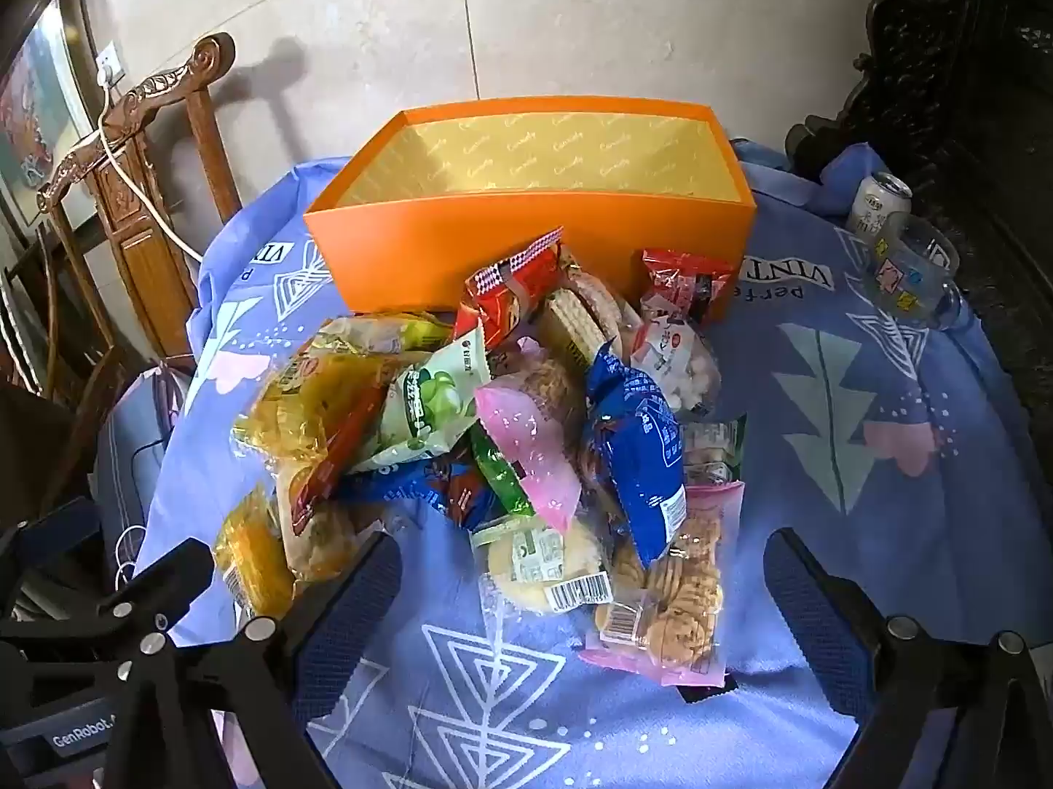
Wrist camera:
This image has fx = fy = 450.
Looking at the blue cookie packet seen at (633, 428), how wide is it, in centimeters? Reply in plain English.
The blue cookie packet seen at (633, 428) is approximately 3.6 cm in width.
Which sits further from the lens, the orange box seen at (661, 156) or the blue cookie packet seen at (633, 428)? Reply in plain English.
Between the blue cookie packet seen at (633, 428) and the orange box seen at (661, 156), the more distant from the lens is the orange box.
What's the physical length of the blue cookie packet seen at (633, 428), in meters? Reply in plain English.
Lengthwise, the blue cookie packet seen at (633, 428) comes in at around 0.095 m.
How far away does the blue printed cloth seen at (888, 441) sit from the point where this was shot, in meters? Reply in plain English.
From the lens, the blue printed cloth seen at (888, 441) is about 0.295 m away.
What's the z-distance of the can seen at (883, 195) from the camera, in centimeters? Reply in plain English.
Relative to the camera, the can seen at (883, 195) sits at a depth of 36.2 cm.
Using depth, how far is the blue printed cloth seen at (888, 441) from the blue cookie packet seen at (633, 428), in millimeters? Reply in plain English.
The distance from the blue printed cloth seen at (888, 441) to the blue cookie packet seen at (633, 428) is 242 mm.
